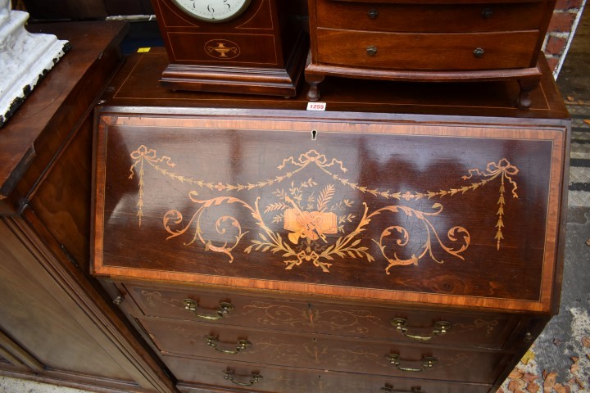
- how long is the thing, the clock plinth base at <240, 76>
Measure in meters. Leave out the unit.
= 0.246
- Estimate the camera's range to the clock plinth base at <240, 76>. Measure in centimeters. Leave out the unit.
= 108.5
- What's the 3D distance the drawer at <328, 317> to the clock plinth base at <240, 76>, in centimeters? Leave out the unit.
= 44.3
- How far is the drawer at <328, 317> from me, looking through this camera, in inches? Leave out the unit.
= 43.8
